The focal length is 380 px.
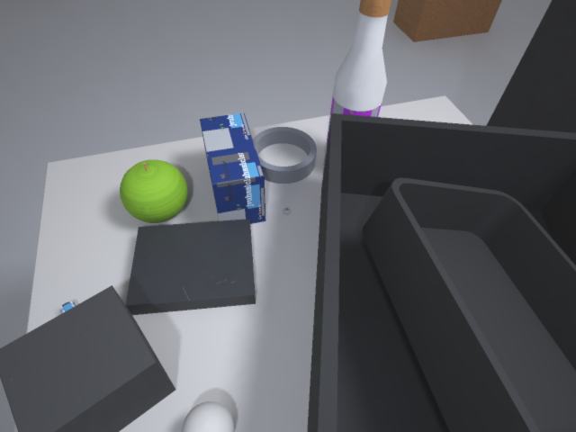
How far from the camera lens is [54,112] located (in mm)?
1755

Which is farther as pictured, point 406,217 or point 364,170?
point 364,170

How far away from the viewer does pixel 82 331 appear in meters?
0.310

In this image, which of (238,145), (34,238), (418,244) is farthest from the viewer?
(34,238)

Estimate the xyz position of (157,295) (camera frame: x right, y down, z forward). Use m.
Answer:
(-0.134, 0.081, 0.393)

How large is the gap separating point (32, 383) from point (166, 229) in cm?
20.1

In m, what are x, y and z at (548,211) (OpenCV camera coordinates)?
(0.331, -0.006, 0.489)

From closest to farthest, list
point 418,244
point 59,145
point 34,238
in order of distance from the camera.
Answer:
1. point 418,244
2. point 34,238
3. point 59,145

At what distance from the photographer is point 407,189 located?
369 millimetres

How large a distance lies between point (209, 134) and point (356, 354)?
11.75 inches

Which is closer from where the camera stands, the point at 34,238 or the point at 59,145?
the point at 34,238

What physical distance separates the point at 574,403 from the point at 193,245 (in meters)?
0.382

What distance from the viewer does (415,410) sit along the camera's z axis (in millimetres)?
349

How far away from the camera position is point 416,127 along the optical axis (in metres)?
0.424

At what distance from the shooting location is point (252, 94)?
188.6 centimetres

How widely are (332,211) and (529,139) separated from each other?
0.827 feet

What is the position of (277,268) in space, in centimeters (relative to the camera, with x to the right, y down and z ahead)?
(-1.2, 6.1, 44.3)

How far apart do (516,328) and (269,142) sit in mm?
387

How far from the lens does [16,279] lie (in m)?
1.215

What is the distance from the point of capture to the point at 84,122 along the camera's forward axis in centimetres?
171.6

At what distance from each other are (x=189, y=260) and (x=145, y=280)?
0.049 metres

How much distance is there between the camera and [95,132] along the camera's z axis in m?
1.675

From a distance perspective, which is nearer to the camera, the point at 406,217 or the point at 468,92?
the point at 406,217
